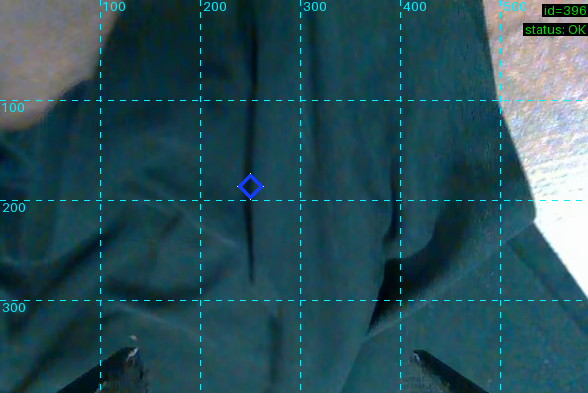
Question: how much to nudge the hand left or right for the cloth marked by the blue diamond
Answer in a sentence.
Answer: The side offset from the fingertips to the cloth marked by the blue diamond works out to 13 mm to the left.

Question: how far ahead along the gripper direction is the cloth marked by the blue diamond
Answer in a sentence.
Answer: Only counting the approach direction, the cloth marked by the blue diamond is forward of the fingertip plane by 146 mm.

